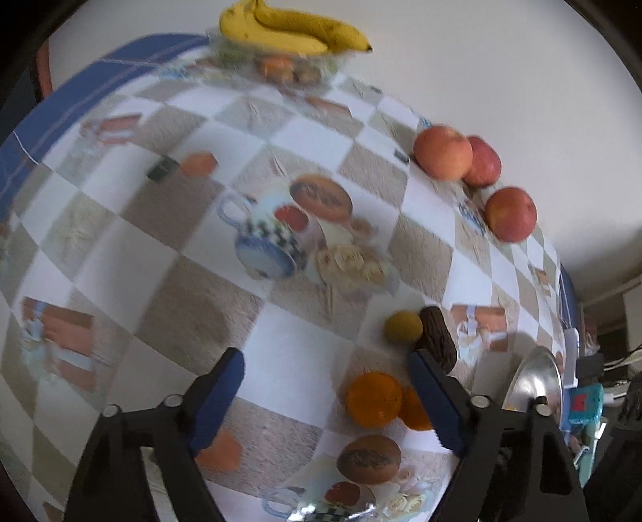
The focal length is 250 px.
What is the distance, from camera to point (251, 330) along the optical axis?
0.141 metres

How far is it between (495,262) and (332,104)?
0.273 metres

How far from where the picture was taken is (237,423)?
12.0 cm

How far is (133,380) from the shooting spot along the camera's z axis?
0.105m

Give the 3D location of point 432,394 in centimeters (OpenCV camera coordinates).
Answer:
(4.4, 4.6, 8.7)

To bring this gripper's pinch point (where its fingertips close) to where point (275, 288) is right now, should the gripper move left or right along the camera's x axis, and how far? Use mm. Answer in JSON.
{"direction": "left", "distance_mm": 31}

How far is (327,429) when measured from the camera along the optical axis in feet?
0.446

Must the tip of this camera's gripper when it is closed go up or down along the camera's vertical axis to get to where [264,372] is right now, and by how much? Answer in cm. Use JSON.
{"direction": "down", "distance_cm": 1.8}

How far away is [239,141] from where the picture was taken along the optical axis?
6.99 inches

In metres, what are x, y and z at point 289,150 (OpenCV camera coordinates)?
(-0.031, -0.114, 0.190)

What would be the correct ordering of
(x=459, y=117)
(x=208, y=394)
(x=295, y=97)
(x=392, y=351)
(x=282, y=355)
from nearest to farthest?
(x=208, y=394) < (x=282, y=355) < (x=392, y=351) < (x=295, y=97) < (x=459, y=117)

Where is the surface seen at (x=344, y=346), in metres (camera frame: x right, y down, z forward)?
(0.012, 0.042, 0.158)

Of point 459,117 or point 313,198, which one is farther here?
point 459,117

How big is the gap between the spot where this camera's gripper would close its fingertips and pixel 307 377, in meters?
0.028

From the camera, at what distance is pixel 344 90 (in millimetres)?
269

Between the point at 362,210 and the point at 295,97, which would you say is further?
the point at 295,97

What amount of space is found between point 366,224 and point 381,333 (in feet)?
0.280

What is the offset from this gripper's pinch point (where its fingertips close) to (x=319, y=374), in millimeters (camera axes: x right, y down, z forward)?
(-3, 22, 16)

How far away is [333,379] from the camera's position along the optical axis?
5.83 inches

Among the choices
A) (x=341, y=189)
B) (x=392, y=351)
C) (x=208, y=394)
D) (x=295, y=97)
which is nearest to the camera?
(x=208, y=394)

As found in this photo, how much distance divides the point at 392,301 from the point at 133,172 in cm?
23.3

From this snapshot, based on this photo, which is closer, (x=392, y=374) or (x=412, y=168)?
(x=392, y=374)

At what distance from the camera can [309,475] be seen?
12.1cm

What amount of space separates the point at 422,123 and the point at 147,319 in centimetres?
41.4

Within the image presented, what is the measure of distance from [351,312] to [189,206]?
136mm

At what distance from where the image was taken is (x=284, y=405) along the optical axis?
0.133 m

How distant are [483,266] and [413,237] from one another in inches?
3.94
